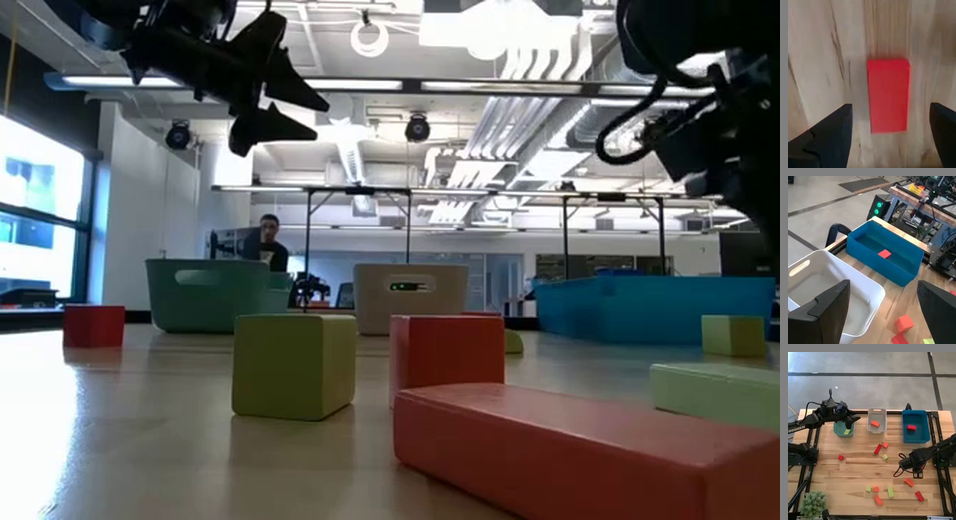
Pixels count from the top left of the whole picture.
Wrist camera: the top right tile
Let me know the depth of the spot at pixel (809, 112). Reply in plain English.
The distance between the lens and the spot at pixel (809, 112) is 176 mm.
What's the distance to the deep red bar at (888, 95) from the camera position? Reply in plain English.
The deep red bar at (888, 95) lies at roughly 152 mm from the camera.
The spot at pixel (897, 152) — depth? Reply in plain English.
The camera is separated from the spot at pixel (897, 152) by 207 mm.
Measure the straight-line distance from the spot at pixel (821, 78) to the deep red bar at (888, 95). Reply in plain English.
A string stretched from the spot at pixel (821, 78) to the deep red bar at (888, 95) would measure 54 mm.
